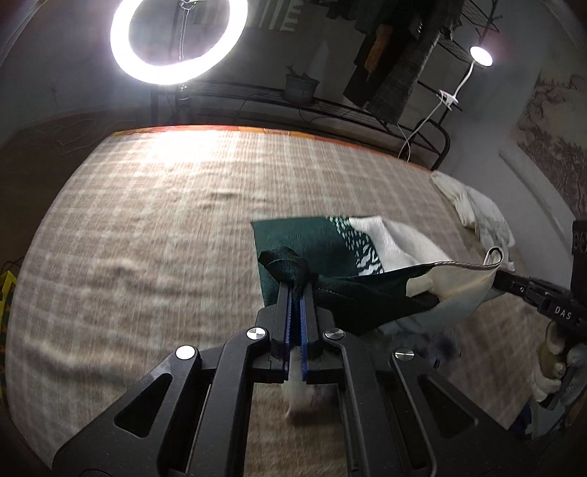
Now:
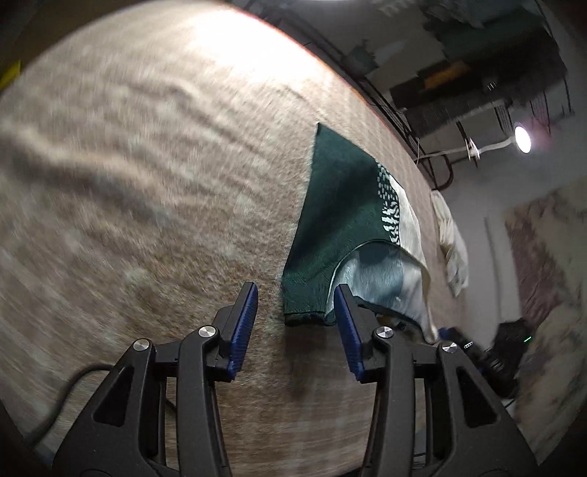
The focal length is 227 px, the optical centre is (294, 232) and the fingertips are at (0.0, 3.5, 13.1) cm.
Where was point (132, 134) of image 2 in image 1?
[107, 328]
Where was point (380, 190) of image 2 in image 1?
[346, 240]
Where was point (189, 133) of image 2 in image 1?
[143, 308]
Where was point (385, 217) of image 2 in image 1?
[361, 270]
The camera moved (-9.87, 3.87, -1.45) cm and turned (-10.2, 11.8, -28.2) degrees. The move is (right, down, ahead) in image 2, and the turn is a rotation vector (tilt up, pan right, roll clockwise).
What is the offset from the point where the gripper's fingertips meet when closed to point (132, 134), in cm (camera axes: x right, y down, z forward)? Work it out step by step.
Same point in image 1: (107, 328)
Lens distortion: too large to triangulate
Estimated depth ≈ 12.0 cm
Right of the camera ≈ -11.6 cm
Down from the camera ≈ -7.0 cm
From the fingertips = (right, down, depth) − fingertips = (-11.6, -7.0, 12.0) − (0.0, 3.5, 13.1) = (-11.6, -10.5, -1.1) cm
Is that point where the fingertips would close? no
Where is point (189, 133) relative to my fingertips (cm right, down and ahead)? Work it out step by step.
Same point in image 1: (143, 308)
Lens distortion: too large to triangulate
Estimated depth ≈ 14.9 cm
Right of the camera ≈ -8.1 cm
Down from the camera ≈ -7.7 cm
From the fingertips = (right, down, depth) − fingertips = (-8.1, -7.7, 14.9) − (0.0, 3.5, 13.1) = (-8.1, -11.2, 1.8) cm
Is that point where the fingertips would close? no
